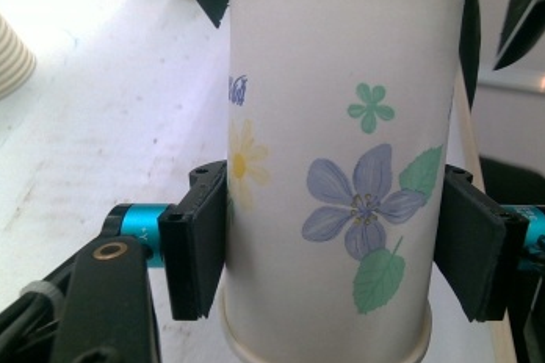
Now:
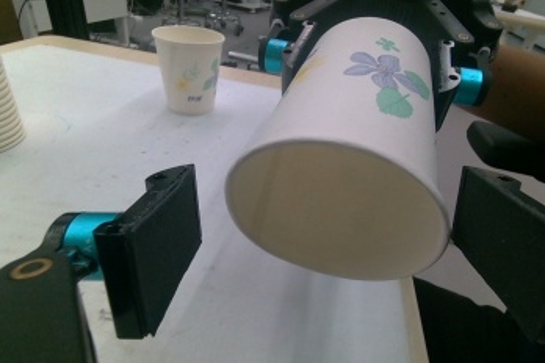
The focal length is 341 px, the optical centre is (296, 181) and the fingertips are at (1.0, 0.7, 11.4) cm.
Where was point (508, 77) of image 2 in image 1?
out of view
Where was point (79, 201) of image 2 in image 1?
[111, 134]
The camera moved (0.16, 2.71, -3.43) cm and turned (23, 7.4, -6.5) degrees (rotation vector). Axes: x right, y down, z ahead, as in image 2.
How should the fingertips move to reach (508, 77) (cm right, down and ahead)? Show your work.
Match in image 1: out of view, so can't triangulate
Estimated depth ≈ 29.1 cm
Right of the camera ≈ 18.3 cm
Down from the camera ≈ -9.0 cm
Offset = (right, down, depth) - fingertips = (18.3, -9.0, 29.1) - (1.0, 0.7, 11.4) = (17.3, -9.7, 17.7) cm
Between the fingers? no
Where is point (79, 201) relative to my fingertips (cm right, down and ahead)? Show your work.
Match in image 1: (111, 134)
Lens distortion: small
Corrected for the turn = (111, 134) rotated by (-23, -7.4, 6.5) degrees = (45, 249)
Disparity in y = 249 - 201 = 48 px
Pixels from centre = 249 - 181 = 68 px
Depth = (focal length · move down - pixels from centre · move ahead) / disparity = (341 · 2.71 - 68 · (-3.43)) / 48 = (924.11 - (-233.24)) / 48 = 1157.35 / 48 = 24.1 cm
Right of the camera ≈ -15.5 cm
Down from the camera ≈ 1.4 cm
Offset = (right, down, depth) - fingertips = (-15.5, 1.4, 24.1) - (1.0, 0.7, 11.4) = (-16.5, 0.7, 12.7) cm
Between the fingers? no
